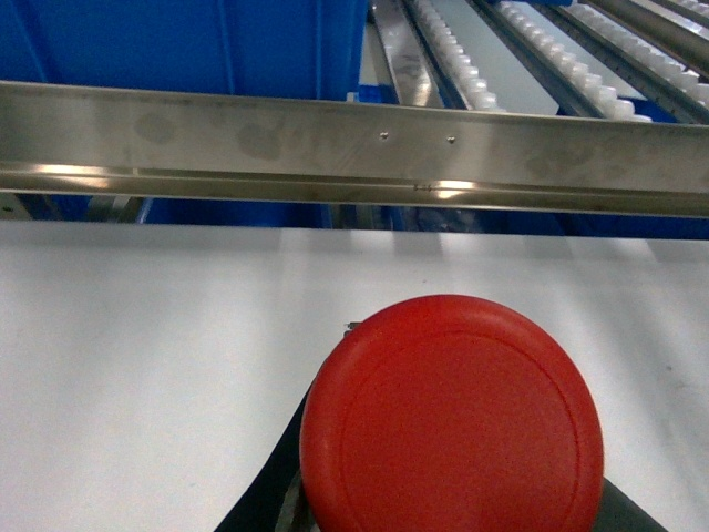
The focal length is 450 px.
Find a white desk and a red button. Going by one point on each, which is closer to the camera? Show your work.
White desk: at (145, 367), depth ≈ 39.0 cm
Red button: at (453, 419), depth ≈ 6.2 cm
Compare the depths: 6.2 < 39.0
Answer: red button
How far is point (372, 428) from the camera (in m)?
0.062
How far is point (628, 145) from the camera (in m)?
0.388
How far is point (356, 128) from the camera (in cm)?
35.6
